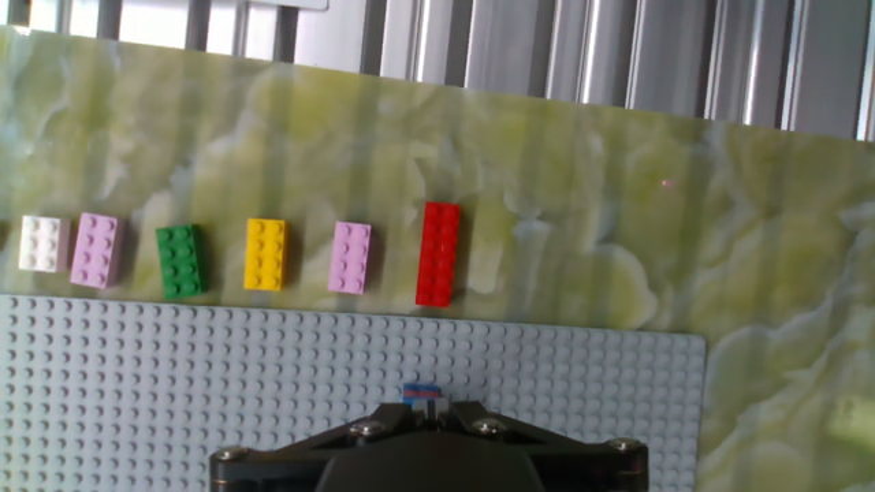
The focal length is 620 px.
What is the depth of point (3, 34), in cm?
27.4
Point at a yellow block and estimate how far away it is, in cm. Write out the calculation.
Location: (265, 234)
Edge pixels: (263, 288), (268, 220)
Apparent size = √((268 - 263)² + (288 - 220)²) = 68 px
True size ≈ 3.0 cm
Distance from the camera = focal length × true size / apparent size = 620 × 3.0 / 68 = 27.4 cm
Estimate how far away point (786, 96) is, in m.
0.295
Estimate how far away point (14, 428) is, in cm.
27.8
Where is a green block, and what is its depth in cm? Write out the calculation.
Location: (181, 252)
Edge pixels: (177, 226), (187, 296)
Apparent size = √((187 - 177)² + (296 - 226)²) = 71 px
True size ≈ 3.1 cm
Distance from the camera = focal length × true size / apparent size = 620 × 3.1 / 71 = 27.1 cm
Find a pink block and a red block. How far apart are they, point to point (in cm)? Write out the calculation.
Pink block: at (350, 233), depth ≈ 27.5 cm
Red block: at (442, 212), depth ≈ 27.6 cm
Offset in the image plane ≈ 4.2 cm
Depth offset = 27.6 - 27.5 = 0.1 cm
Distance = √(offset in the image plane² + depth offset²) = √(4.2² + 0.1²) = 4.2 cm
